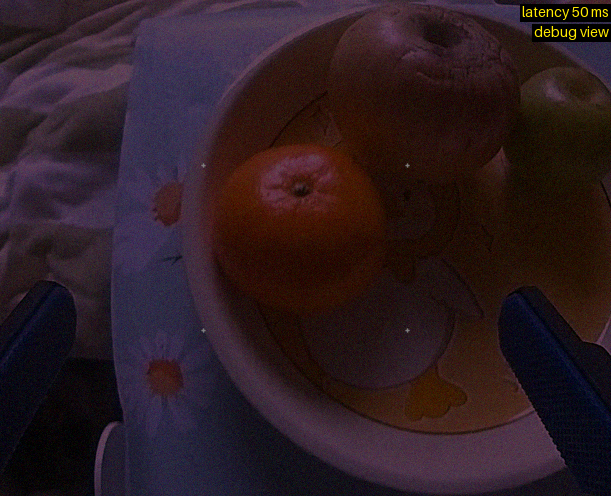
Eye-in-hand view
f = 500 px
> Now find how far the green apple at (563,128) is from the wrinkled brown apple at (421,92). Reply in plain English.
The segment joining the wrinkled brown apple at (421,92) and the green apple at (563,128) has a length of 0.062m.
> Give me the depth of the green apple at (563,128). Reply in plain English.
From the lens, the green apple at (563,128) is about 0.164m away.
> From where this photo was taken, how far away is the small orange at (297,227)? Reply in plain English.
The small orange at (297,227) appears at a camera distance of 0.147m.
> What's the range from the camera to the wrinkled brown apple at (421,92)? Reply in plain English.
The distance from the camera to the wrinkled brown apple at (421,92) is 0.148m.
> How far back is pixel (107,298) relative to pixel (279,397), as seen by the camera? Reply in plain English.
The depth of pixel (107,298) minus the depth of pixel (279,397) comes out to 0.216m.
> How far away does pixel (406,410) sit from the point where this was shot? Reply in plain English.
From where the picture was taken, pixel (406,410) is about 0.170m away.
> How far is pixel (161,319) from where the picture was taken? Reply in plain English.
From the look of it, pixel (161,319) is 0.186m from the camera.
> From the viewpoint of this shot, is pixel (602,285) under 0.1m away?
no
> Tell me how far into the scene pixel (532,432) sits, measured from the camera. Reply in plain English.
From the lens, pixel (532,432) is about 0.156m away.
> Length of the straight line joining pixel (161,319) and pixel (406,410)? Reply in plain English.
Measured in 3D, the distance from pixel (161,319) to pixel (406,410) is 0.096m.
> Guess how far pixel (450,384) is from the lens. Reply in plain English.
The estimated depth of pixel (450,384) from the camera is 0.174m.
